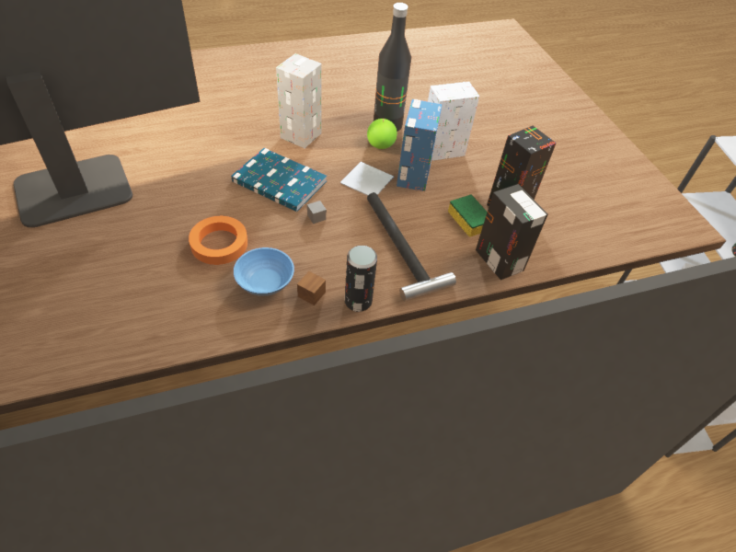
Operator: How far away from the viewer does the box at (299,99) sit?
1. 0.17 m
2. 1.28 m
3. 0.34 m
4. 0.66 m
Robot: 2
Operator: Measure how far the bottle at (394,72) and the cube at (316,212) are from each other.
1. 0.12 m
2. 0.39 m
3. 0.22 m
4. 0.69 m
Robot: 2
Operator: Taking the cube at (316,212) as the reference, how far behind it is point (700,205) in depth?
1. 0.58 m
2. 1.24 m
Robot: 1
Operator: What's the distance from my viewpoint to the bottle at (394,72)?
1. 1.31 m
2. 2.08 m
Robot: 1
Operator: Tell me how far it is between the box at (299,99) and point (304,114).
1. 0.07 m
2. 0.04 m
3. 0.14 m
Robot: 2
Operator: Depth estimate for point (507,253), please.
1. 0.25 m
2. 0.52 m
3. 1.10 m
4. 0.12 m
Robot: 3
